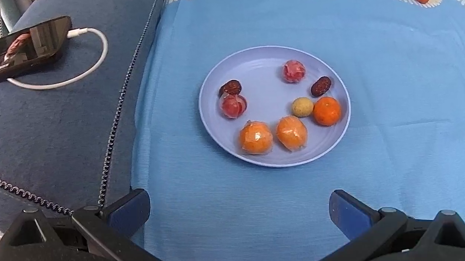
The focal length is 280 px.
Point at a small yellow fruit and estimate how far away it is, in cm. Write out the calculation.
Location: (302, 107)
Endpoints: (290, 107), (313, 107)
Size in the image = 313 − 290 = 23 px
Real size ≈ 3.0 cm
Distance = focal length × real size / size in the image = 280 × 3.0 / 23 = 36.5 cm
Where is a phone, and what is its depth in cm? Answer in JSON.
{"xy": [14, 54], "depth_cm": 21.7}
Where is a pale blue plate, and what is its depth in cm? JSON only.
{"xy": [268, 154], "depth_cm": 33.1}
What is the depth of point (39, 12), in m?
0.28
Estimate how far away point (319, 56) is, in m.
0.43
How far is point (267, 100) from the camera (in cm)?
37.8
